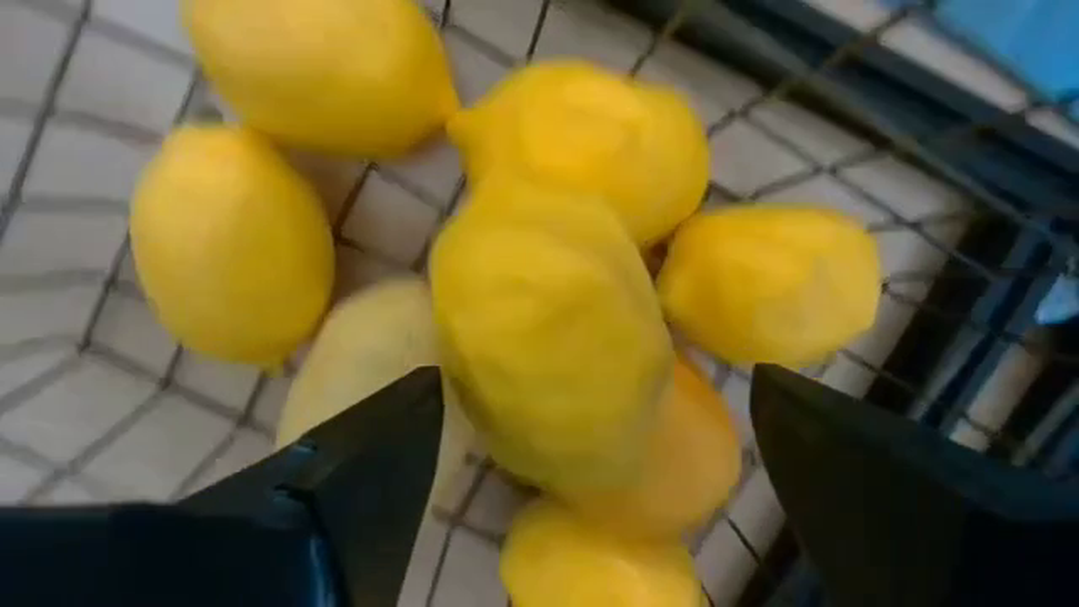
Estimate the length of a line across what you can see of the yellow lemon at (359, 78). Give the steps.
Real size ≈ 5.8 cm
Endpoints: (209, 78), (449, 78)
Size in the image = 449 - 209 = 240 px
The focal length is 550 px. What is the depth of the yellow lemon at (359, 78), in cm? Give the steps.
Distance from the camera = focal length * real size / size in the image = 550 * 5.8 / 240 = 13.3 cm
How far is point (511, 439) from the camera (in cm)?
12.0
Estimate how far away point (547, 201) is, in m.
0.120
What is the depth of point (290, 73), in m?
0.128
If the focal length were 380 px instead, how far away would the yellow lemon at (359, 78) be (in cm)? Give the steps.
Distance from the camera = focal length * real size / size in the image = 380 * 5.8 / 240 = 9.2 cm
